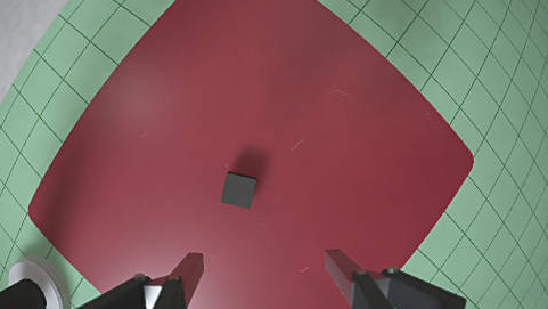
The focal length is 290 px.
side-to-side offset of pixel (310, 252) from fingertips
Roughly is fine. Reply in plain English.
Roughly 48mm right for pixel (310, 252).
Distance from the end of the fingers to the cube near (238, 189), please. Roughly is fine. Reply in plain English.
About 91mm from the cube near (238, 189).
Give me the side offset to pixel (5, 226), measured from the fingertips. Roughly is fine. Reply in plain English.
Approximately 315mm left.
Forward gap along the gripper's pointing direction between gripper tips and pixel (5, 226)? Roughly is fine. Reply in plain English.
111mm.
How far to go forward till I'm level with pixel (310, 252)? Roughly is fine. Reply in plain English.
I'd say 109mm.
